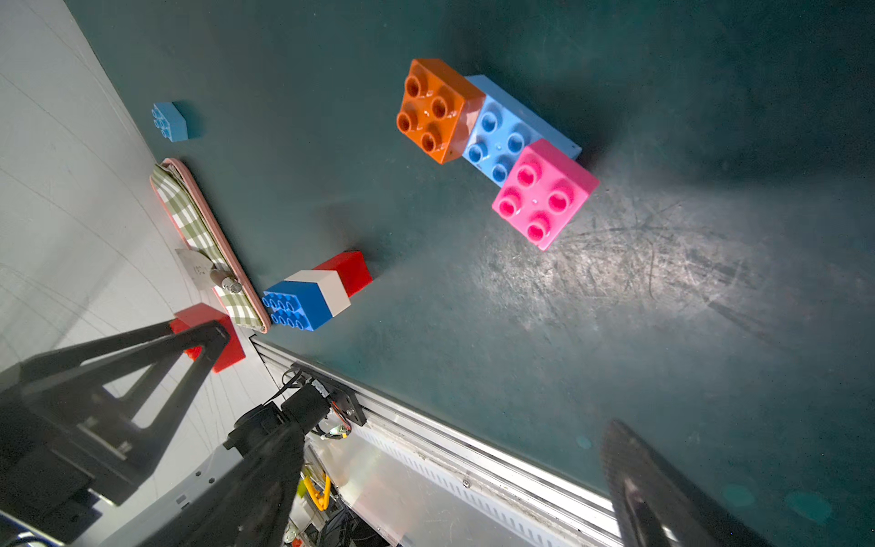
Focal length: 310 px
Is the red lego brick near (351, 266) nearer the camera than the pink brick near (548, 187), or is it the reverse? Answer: pink brick
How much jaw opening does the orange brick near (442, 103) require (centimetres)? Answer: 3.5
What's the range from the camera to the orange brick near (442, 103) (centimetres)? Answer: 13.9
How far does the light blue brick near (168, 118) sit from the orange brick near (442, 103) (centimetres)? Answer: 45.6
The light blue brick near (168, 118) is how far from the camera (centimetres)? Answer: 39.9
